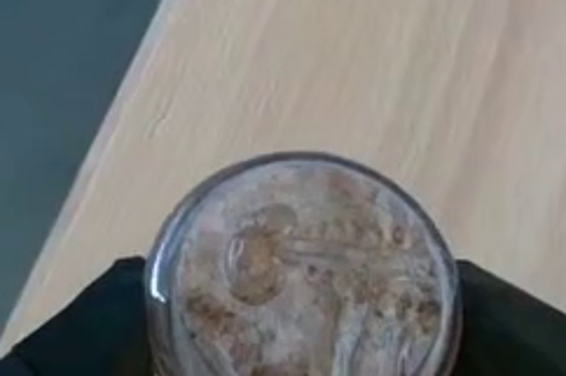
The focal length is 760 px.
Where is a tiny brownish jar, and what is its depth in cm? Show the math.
Location: (298, 328)
Endpoints: (148, 310), (459, 310)
Span in pixels = 459 - 148 = 311 px
Actual span ~ 3.8 cm
Distance from the camera = focal length * actual span / span in pixels = 760 * 3.8 / 311 = 9.3 cm
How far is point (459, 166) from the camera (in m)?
0.201
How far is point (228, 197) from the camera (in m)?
0.097
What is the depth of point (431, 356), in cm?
8.8
